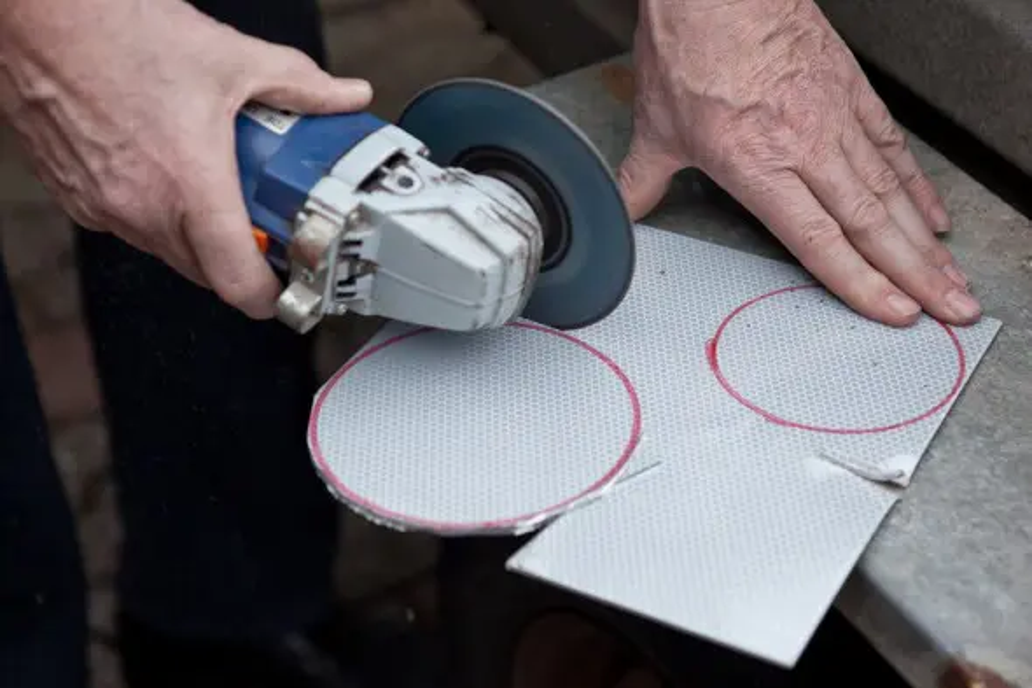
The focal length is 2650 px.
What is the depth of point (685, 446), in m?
1.07
